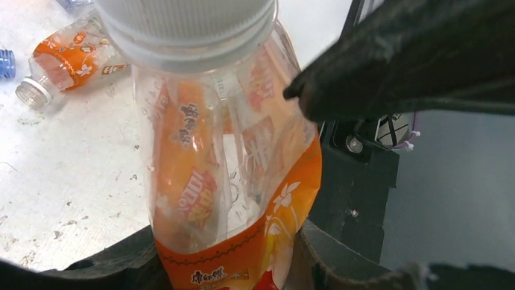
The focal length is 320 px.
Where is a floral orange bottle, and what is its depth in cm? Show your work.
Pixel: (74, 58)
Endpoints: (48, 37), (77, 87)
Apparent size = √((77 − 48)² + (87 − 37)²) = 58 px
Physical size ≈ 6.2 cm
Distance = focal length × physical size / apparent size = 320 × 6.2 / 58 = 34.2 cm
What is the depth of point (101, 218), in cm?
34.1
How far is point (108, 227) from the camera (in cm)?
34.0
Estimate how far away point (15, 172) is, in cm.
32.4
